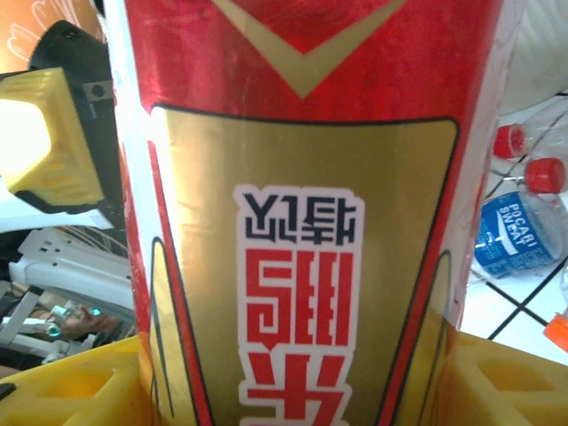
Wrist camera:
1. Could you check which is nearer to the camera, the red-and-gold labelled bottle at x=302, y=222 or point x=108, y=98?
Pretty sure it's the red-and-gold labelled bottle at x=302, y=222.
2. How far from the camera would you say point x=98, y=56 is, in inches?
9.0 inches, roughly.
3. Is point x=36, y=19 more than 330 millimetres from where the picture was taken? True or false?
True.
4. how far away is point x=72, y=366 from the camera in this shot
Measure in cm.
Looks like 7.0 centimetres.
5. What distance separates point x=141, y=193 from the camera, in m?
The camera is 0.053 metres from point x=141, y=193.
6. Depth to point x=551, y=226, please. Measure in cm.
Point x=551, y=226 sits about 25.7 centimetres away.
